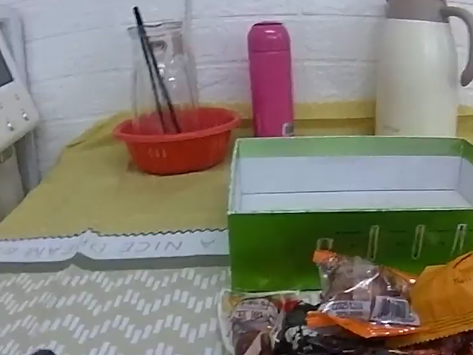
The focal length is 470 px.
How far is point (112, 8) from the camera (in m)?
0.695
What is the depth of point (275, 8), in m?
0.677
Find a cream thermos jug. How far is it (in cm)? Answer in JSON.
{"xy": [416, 53], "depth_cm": 59.3}
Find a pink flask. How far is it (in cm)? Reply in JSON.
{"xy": [268, 42], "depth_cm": 62.9}
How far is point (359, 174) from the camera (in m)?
0.535
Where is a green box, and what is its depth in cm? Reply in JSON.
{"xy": [388, 213], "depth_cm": 33.9}
